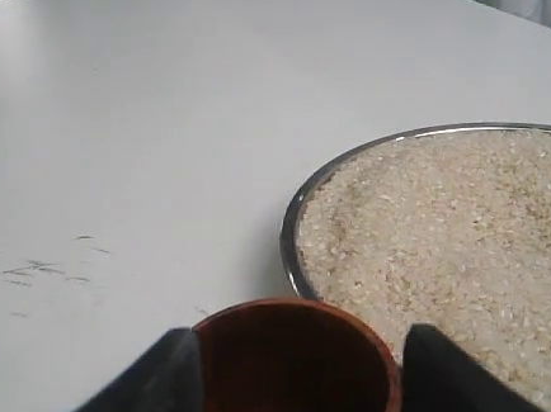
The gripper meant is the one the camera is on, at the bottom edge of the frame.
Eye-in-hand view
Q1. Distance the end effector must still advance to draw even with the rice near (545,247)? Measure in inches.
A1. 7

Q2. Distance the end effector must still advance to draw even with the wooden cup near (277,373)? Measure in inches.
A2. 3

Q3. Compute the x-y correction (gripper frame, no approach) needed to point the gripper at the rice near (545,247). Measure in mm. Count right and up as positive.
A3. 122, -38

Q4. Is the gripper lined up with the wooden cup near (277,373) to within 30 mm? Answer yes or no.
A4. No.

